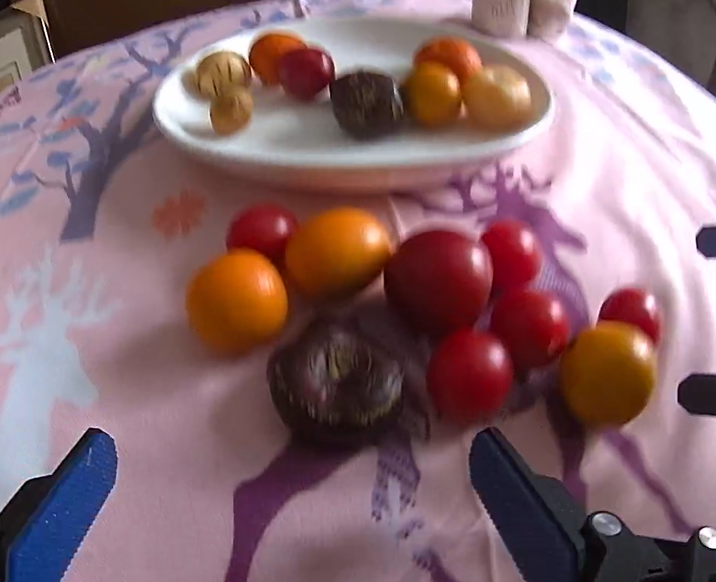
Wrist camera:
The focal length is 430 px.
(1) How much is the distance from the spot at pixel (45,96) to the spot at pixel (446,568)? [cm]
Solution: About 51.8 centimetres.
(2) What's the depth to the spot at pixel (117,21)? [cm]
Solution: About 79.2 centimetres.
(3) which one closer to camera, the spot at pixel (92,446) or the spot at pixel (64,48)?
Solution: The spot at pixel (92,446).
